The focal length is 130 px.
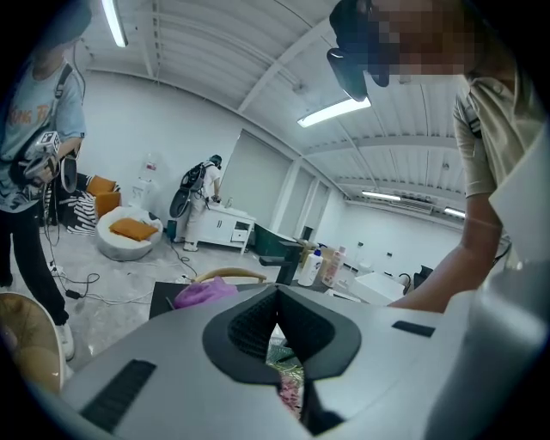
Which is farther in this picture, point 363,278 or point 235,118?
point 235,118

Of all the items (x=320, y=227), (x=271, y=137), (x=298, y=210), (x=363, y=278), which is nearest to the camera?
(x=363, y=278)

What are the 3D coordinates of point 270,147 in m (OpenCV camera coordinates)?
(-0.102, -1.849, 2.987)

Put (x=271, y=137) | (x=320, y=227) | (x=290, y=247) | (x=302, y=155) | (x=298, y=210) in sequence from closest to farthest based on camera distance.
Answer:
1. (x=290, y=247)
2. (x=271, y=137)
3. (x=302, y=155)
4. (x=298, y=210)
5. (x=320, y=227)

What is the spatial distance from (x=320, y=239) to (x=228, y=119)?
4.755 meters

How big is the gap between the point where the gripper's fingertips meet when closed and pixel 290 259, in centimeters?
34.3

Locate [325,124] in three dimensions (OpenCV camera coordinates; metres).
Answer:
(0.972, -1.843, 2.022)

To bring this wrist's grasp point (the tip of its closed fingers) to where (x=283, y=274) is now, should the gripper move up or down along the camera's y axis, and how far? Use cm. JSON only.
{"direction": "down", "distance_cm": 14.4}

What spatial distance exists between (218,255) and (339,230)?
4.804m

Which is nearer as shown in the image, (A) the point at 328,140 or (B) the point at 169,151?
(B) the point at 169,151

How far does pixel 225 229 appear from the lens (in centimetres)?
227.3

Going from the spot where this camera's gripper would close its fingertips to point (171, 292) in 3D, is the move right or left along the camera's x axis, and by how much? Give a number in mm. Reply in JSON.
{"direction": "left", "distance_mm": 264}

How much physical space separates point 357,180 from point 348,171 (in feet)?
1.560

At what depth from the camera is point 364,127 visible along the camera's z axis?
167.3cm

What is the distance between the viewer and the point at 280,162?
10.759ft

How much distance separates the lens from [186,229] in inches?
71.71

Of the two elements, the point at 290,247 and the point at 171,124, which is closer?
the point at 290,247

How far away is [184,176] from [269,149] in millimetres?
2141

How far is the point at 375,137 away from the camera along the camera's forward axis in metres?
1.731

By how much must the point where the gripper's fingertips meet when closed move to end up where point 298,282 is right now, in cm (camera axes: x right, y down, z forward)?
(10.2, 22.7, 43.3)

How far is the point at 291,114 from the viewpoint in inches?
81.50

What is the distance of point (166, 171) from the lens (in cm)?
186.8

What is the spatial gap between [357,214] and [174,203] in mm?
5701

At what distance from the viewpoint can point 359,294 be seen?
135.6 centimetres

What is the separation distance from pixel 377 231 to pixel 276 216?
3778 millimetres

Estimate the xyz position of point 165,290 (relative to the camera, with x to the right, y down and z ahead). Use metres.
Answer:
(-0.270, 0.175, 0.238)

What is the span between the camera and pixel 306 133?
252.8cm
